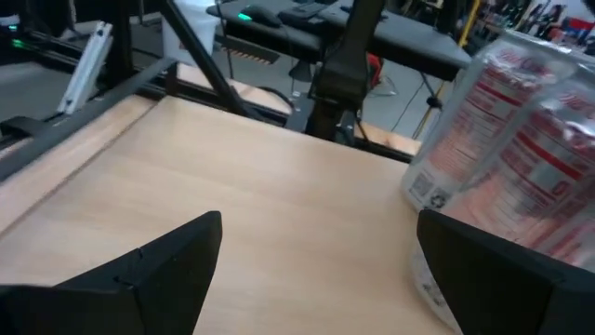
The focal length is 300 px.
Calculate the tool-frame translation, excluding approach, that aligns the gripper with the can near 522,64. Right 105 mm / up 52 mm
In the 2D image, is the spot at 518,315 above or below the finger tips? Below
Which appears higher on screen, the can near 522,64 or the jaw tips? The can near 522,64
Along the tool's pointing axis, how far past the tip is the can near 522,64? Approximately 65 mm
